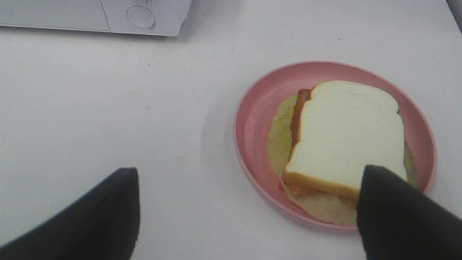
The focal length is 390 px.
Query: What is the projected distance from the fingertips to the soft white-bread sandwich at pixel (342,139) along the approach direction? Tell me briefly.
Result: Around 24 cm forward.
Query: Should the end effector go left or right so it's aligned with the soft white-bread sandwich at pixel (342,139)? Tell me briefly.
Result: Right, I think.
